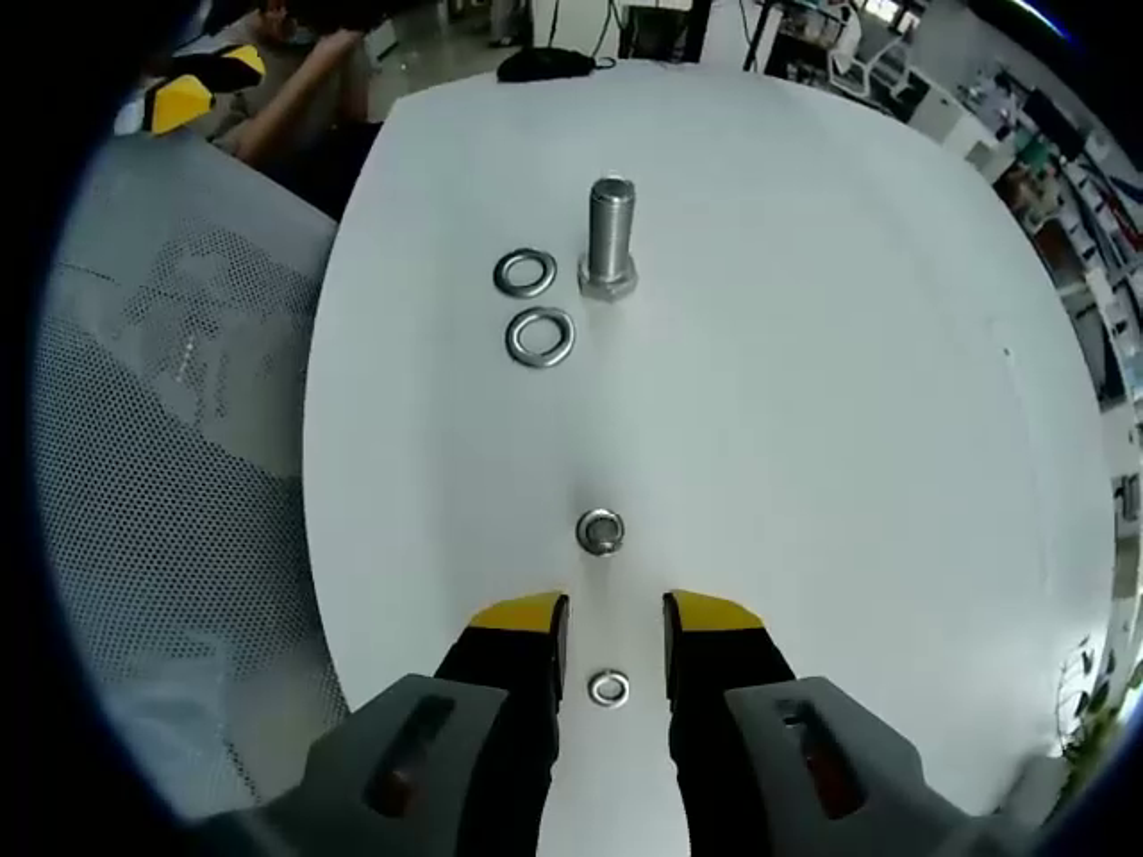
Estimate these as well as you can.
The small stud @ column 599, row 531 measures 2.2 centimetres across.
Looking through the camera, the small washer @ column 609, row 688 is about 14.7 centimetres away.
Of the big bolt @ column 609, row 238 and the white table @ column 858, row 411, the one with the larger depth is the white table.
